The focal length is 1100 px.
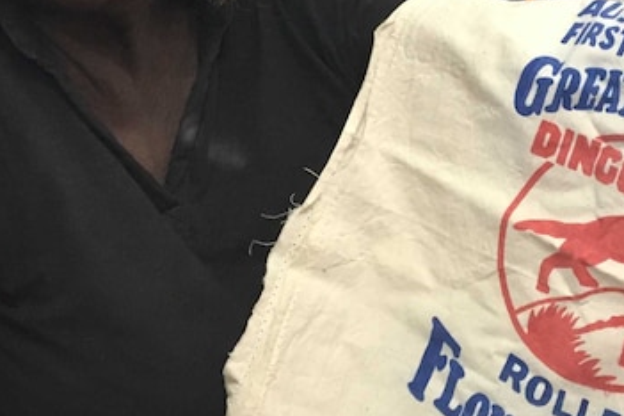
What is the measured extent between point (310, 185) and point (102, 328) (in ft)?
0.76

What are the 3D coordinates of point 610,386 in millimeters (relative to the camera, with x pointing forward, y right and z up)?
(797, 220, -133)

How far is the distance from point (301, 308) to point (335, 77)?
0.97 ft

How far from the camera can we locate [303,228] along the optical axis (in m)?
0.91

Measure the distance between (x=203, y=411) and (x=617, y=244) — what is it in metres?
0.38

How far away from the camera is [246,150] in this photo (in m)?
1.05

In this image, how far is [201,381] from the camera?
97cm

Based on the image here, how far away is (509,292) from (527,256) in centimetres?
3

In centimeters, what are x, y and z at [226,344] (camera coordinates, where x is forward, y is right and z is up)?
(98, -7, -12)

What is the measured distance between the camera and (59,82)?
0.99m

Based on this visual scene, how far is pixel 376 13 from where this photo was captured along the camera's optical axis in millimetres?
1090

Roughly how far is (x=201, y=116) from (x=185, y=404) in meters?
0.26

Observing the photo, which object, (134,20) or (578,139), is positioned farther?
(134,20)

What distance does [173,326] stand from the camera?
96 cm

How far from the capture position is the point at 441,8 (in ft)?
3.05

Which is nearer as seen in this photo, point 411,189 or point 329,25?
point 411,189

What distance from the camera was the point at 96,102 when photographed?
3.37ft

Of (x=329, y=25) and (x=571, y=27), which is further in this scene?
(x=329, y=25)

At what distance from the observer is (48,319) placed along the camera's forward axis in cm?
96

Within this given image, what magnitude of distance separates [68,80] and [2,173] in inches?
3.9

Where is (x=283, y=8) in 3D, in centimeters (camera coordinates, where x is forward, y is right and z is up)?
(113, -3, 20)
